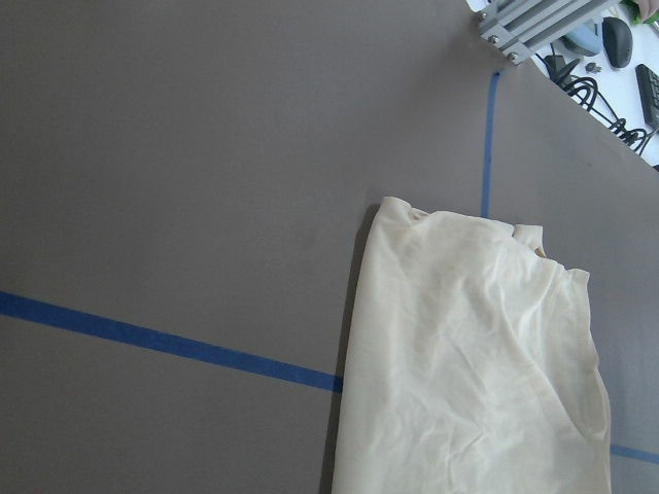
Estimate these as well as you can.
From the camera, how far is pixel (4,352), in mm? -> About 214 mm
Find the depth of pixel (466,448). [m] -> About 0.345 m
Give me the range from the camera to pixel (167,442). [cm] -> About 24.4 cm
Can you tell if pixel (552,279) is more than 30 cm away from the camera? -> Yes
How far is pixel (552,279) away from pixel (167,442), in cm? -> About 37.8 cm
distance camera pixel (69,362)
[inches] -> About 9.0 in
